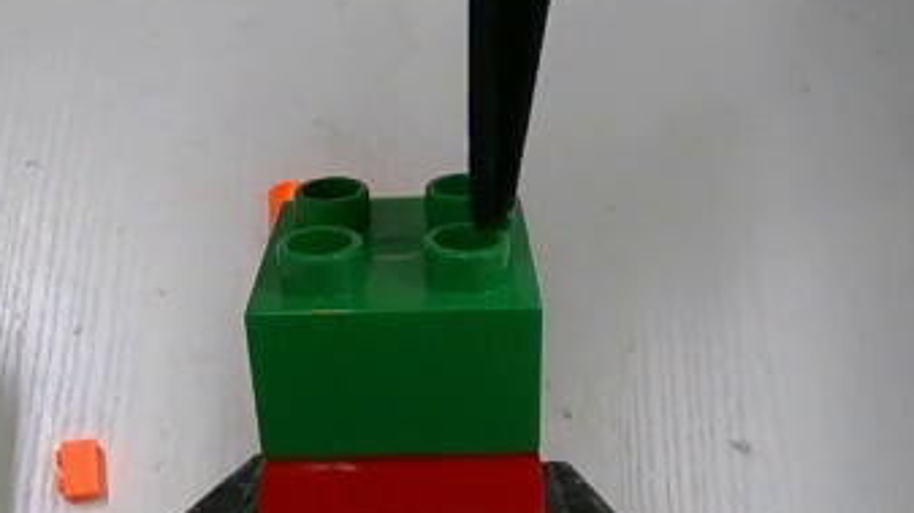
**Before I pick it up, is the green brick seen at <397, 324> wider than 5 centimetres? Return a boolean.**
false

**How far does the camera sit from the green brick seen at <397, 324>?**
The green brick seen at <397, 324> sits about 4.4 inches away.

